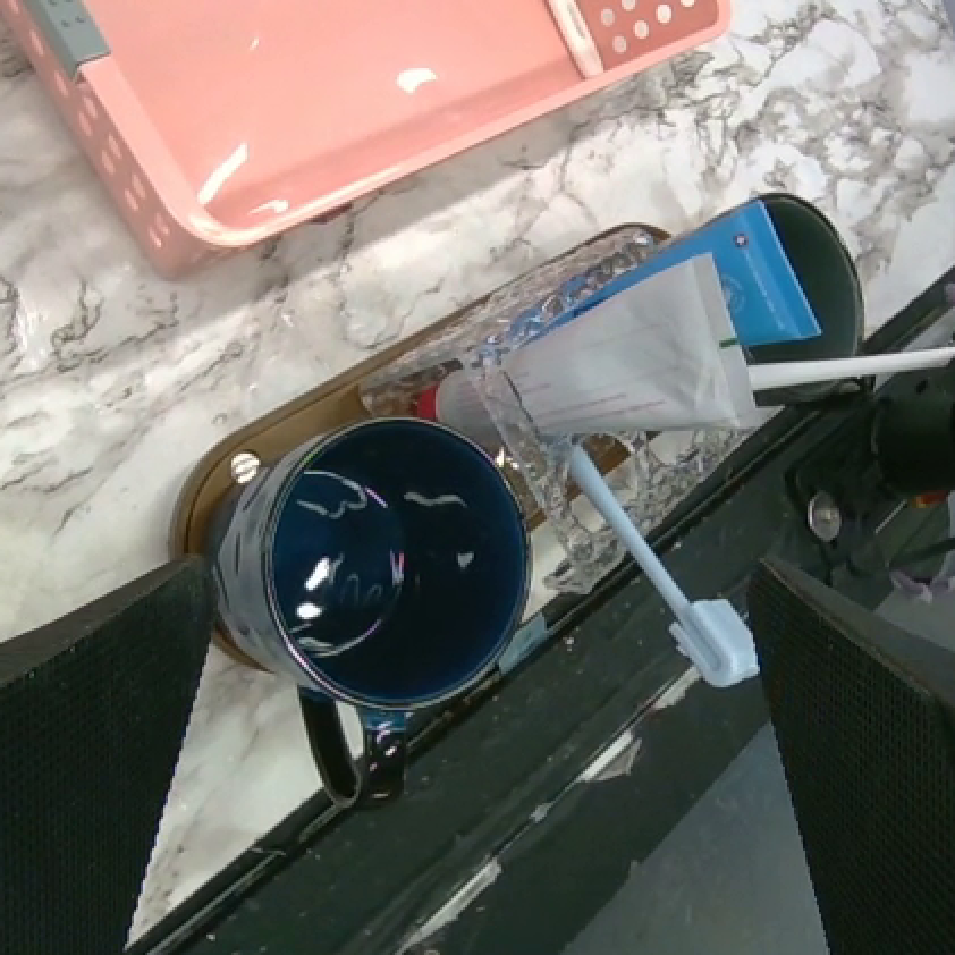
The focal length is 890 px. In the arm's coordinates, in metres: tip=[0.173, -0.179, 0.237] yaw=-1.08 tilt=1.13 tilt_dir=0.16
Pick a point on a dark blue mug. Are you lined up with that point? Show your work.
Dark blue mug: at (368, 556)
Going straight down, the gripper lands at: (264, 586)
Gap right in the image ~ 0.064 m
Gap up in the image ~ 0.012 m
Image right, in the arm's axes = (cos(yaw), sin(yaw)) = (cos(-1.08), sin(-1.08)) = (0.471, -0.882)
Image up, in the arm's axes = (-sin(yaw), cos(yaw)) = (0.882, 0.471)
Move = gap right * image right + gap up * image up = 0.064 * (0.471, -0.882) + 0.012 * (0.882, 0.471) = (0.041, -0.051) m
Goal = tip + move = (0.173, -0.179) + (0.041, -0.051) = (0.214, -0.230) m
Distance to move = sqrt(0.041**2 + (-0.051)**2) = 0.065 m
Lined up (within 0.02 m)? 0.065 >= 0.02, so no
